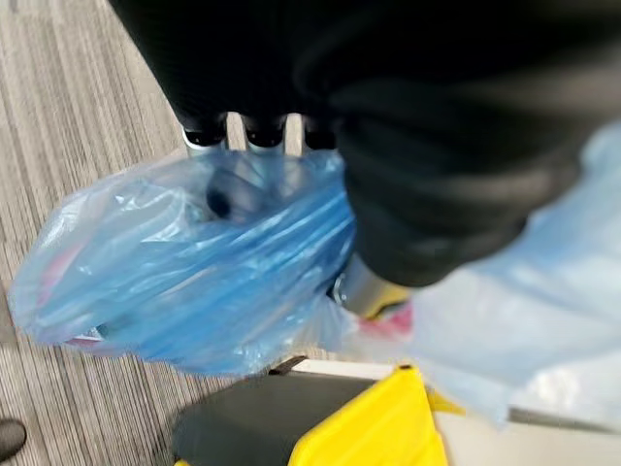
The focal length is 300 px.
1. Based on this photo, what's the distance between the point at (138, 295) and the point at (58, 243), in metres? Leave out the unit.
0.033
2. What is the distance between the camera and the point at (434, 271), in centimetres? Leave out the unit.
7.6
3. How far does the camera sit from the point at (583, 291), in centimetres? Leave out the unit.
14.4
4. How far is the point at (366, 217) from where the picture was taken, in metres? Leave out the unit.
0.072
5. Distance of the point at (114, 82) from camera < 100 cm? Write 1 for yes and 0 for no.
1
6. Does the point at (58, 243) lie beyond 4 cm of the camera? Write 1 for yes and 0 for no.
1
